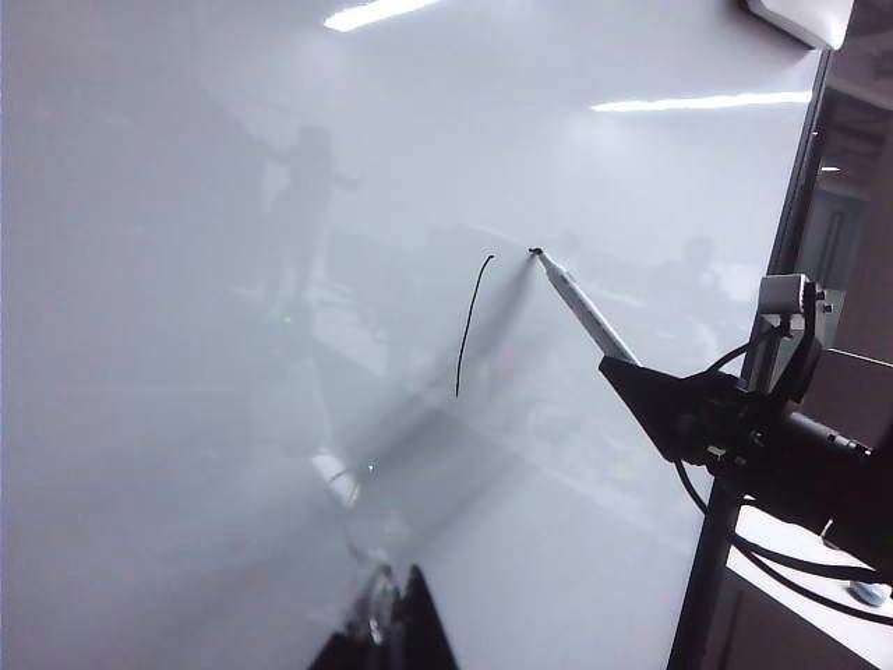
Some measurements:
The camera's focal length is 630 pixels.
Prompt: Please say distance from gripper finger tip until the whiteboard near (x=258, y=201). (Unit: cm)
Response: Something like 28.1 cm.

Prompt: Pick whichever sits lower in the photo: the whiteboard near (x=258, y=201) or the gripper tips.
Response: In the photo, the gripper tips appear lower than the whiteboard near (x=258, y=201).

